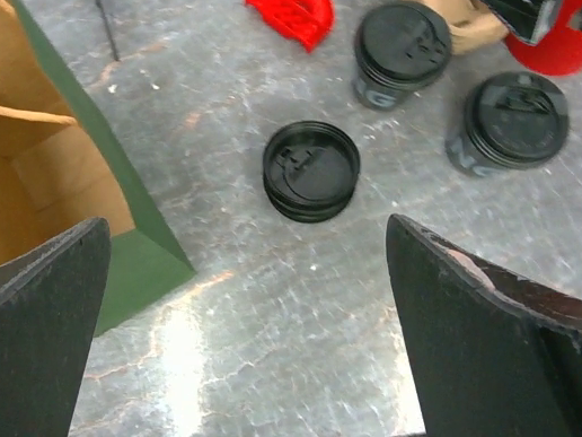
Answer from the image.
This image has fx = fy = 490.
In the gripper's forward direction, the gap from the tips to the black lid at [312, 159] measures 0.226 meters.
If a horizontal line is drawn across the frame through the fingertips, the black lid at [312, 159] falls above it.
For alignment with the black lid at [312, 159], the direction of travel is right.
